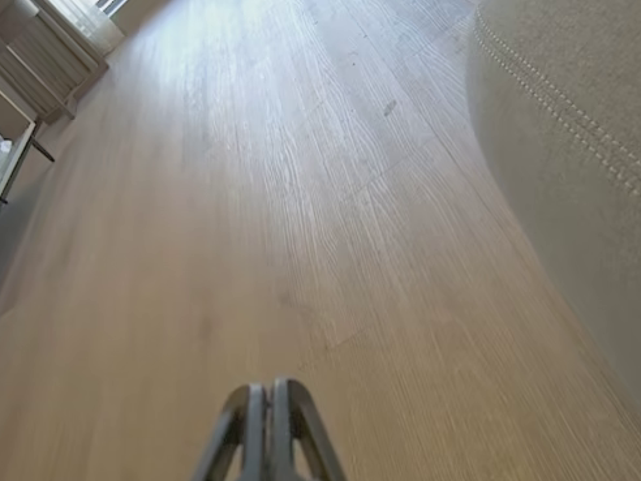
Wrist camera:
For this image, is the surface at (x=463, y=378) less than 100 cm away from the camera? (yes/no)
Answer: Yes
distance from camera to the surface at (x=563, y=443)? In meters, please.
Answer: 0.573
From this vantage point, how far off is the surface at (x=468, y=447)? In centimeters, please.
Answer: 62.2
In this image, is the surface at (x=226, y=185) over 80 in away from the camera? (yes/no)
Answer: No
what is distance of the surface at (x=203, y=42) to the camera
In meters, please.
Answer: 2.256
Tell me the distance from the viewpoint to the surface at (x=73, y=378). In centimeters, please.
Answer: 121.7
